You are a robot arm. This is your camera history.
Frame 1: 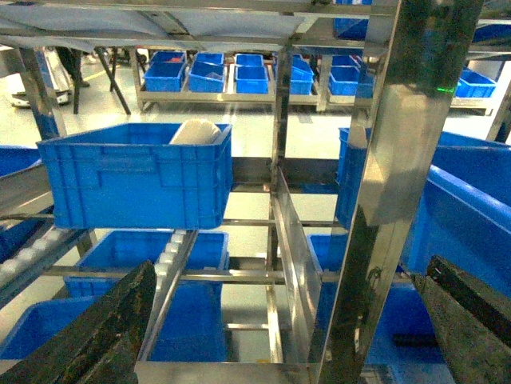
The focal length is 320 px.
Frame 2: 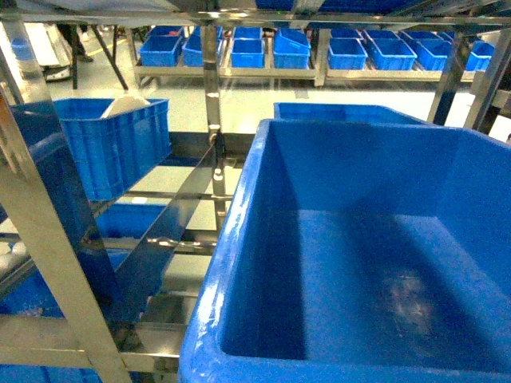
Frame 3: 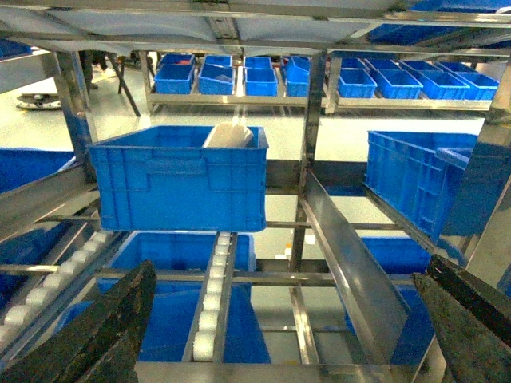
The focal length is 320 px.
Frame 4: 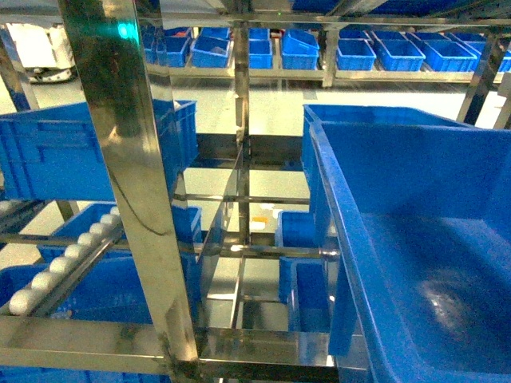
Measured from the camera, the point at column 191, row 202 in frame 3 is 59.1 cm away.
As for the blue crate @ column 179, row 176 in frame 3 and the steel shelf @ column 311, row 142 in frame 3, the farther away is the steel shelf.
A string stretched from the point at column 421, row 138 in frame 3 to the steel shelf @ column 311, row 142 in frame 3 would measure 34.3 cm.
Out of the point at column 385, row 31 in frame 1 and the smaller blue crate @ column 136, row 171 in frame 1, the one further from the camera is the smaller blue crate @ column 136, row 171 in frame 1.
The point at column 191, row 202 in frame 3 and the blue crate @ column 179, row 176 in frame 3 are 5.2 cm apart.
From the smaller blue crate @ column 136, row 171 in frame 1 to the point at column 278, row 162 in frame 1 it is 47.8 cm.
